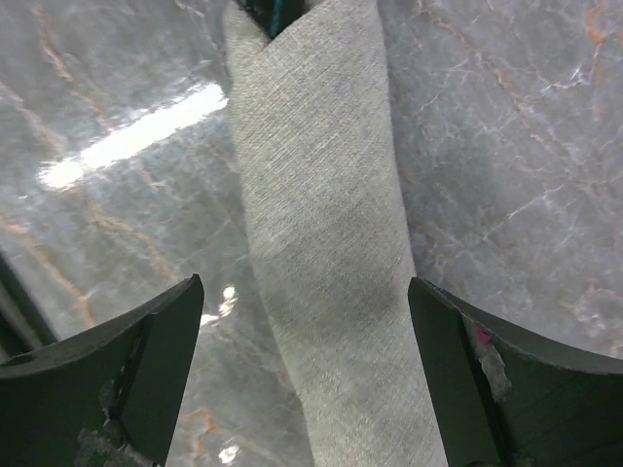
which farther the surface at [117, 298] vs the surface at [558, 427]:
The surface at [117, 298]
which farther the surface at [440, 422] vs the surface at [408, 142]:
The surface at [408, 142]
the surface at [117, 298] to the surface at [440, 422] dist:
14.9 cm
